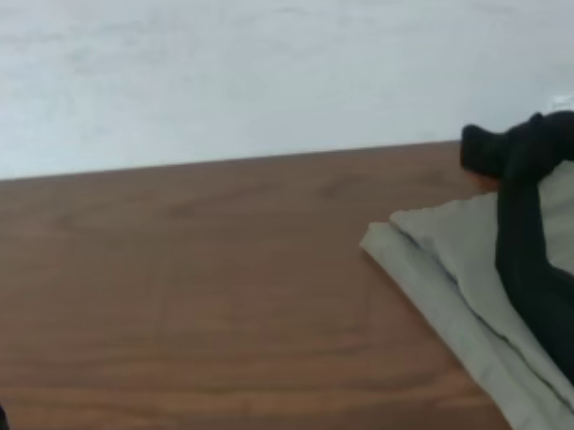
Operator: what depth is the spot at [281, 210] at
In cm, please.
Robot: 51.0 cm
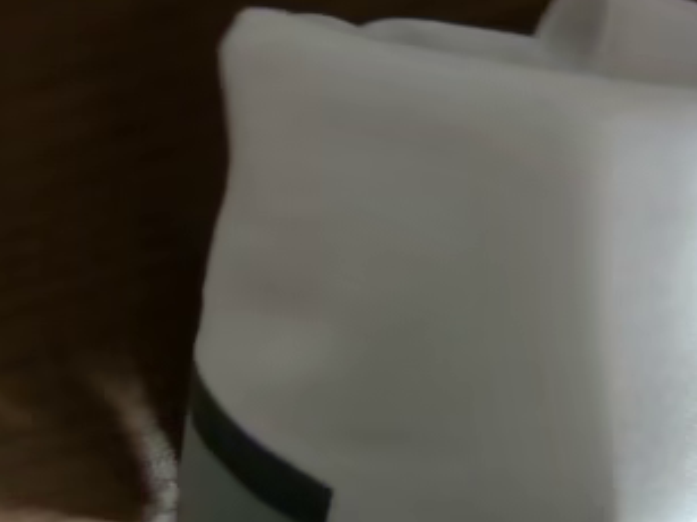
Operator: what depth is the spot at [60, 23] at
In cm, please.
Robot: 8.1 cm
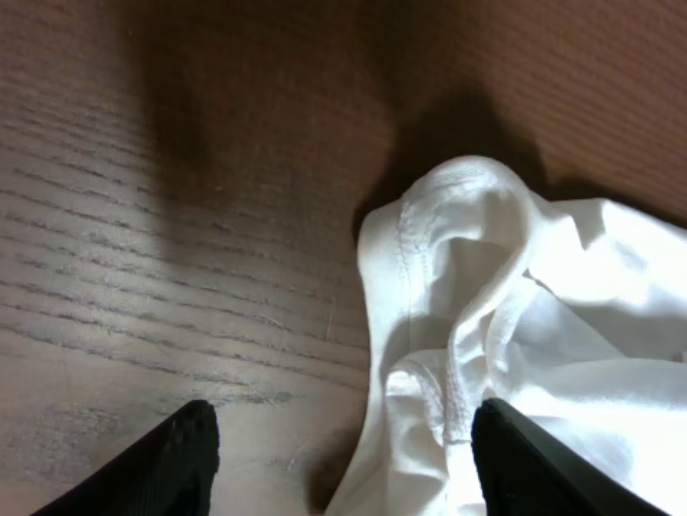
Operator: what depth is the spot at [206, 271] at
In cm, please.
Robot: 14.4 cm
